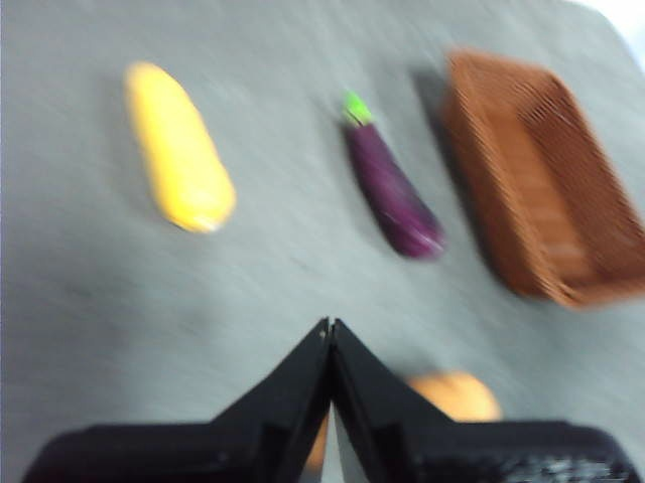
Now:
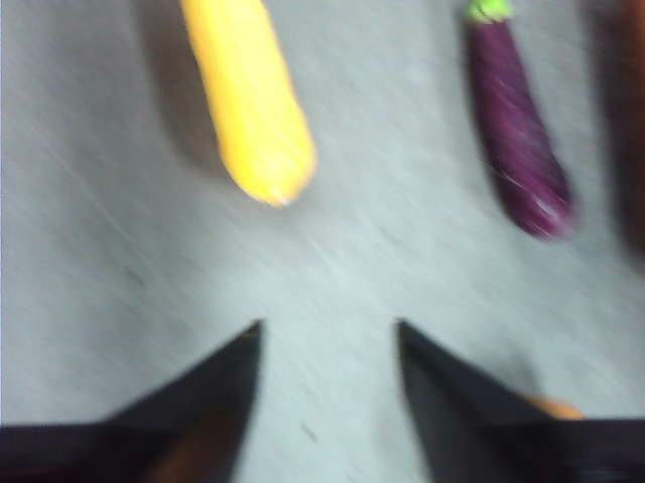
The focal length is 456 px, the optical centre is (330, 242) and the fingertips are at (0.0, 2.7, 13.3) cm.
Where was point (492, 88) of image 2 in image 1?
[368, 163]
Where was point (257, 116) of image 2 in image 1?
[186, 164]
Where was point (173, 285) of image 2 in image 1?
[114, 298]
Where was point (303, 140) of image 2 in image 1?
[223, 183]
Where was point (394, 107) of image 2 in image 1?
[297, 178]
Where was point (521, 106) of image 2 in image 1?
[390, 172]
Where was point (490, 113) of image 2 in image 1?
[370, 179]
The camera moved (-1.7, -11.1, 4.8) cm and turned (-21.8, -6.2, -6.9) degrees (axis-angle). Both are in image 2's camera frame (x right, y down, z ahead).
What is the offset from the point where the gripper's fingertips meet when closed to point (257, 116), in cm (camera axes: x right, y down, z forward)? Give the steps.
Same point in image 1: (186, 164)
Lens distortion: small
Corrected for the turn = (186, 164) rotated by (21.8, 6.2, 6.9) degrees = (244, -49)
Parallax in y = -49 - 116 = -165 px
Pixels from centre = -49 - 242 = -291 px
Depth = (focal length × move down - pixels from centre × move ahead) / parallax = (456 × (-11.1) - (-291) × 4.8) / (-165) = (-5061.6 - (-1396.8)) / (-165) = -3664.8 / (-165) = 22.2 cm
Right of the camera = (x - centre x) × depth / focal length = (257 - 330) × 22.2 / 456 = -3.6 cm
Down from the camera = (y - centre y) × depth / focal length = (116 - 242) × 22.2 / 456 = -6.1 cm
Offset = (right, down, depth) - fingertips = (-3.6, -6.1, 22.2) - (0.0, 2.7, 13.3) = (-3.6, -8.8, 8.9) cm
Between the fingers? no
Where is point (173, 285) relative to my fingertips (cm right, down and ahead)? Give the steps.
Same point in image 1: (114, 298)
Lens distortion: small
Corrected for the turn = (114, 298) rotated by (21.8, 6.2, 6.9) degrees = (171, 99)
Parallax in y = 99 - 285 = -186 px
Pixels from centre = 99 - 242 = -143 px
Depth = (focal length × move down - pixels from centre × move ahead) / parallax = (456 × (-11.1) - (-143) × 4.8) / (-186) = (-5061.6 - (-686.4)) / (-186) = -4375.2 / (-186) = 23.5 cm
Right of the camera = (x - centre x) × depth / focal length = (173 - 330) × 23.5 / 456 = -8.1 cm
Down from the camera = (y - centre y) × depth / focal length = (285 - 242) × 23.5 / 456 = 2.2 cm
Offset = (right, down, depth) - fingertips = (-8.1, 2.2, 23.5) - (0.0, 2.7, 13.3) = (-8.1, -0.5, 10.2) cm
Between the fingers? no
